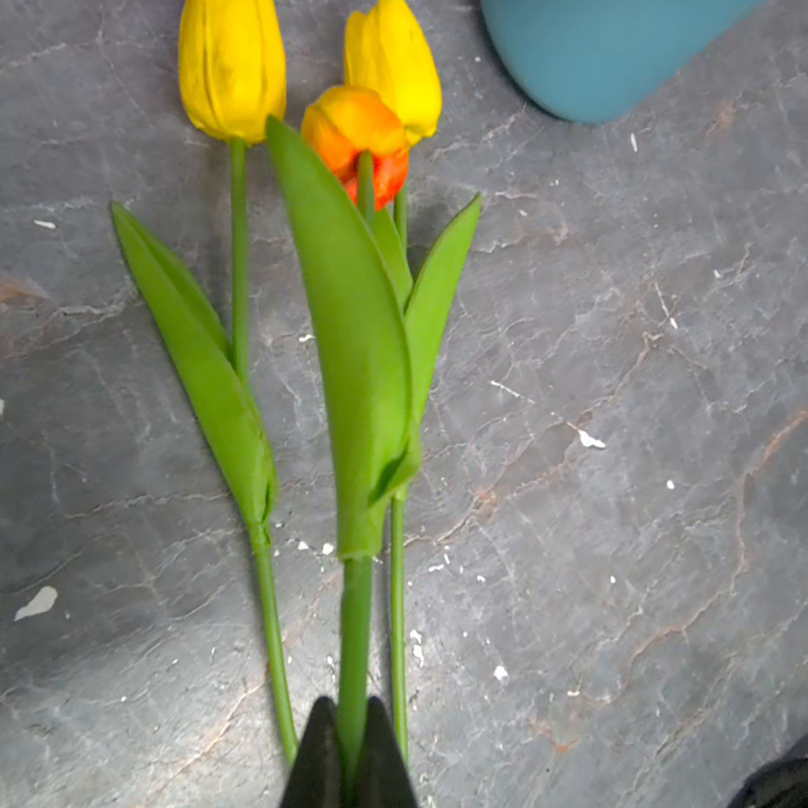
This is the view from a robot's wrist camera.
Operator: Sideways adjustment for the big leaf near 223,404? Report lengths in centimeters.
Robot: 3.9 cm to the left
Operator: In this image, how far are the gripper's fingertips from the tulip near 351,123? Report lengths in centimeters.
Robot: 14.6 cm
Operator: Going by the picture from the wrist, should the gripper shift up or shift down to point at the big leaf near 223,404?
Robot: up
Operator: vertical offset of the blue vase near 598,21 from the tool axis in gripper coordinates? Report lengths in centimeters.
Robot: 12.6 cm up
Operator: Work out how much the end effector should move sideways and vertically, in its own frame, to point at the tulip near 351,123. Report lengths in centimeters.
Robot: 0.1 cm to the right, then 9.2 cm up
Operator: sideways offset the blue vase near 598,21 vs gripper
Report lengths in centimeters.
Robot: 9.5 cm to the right
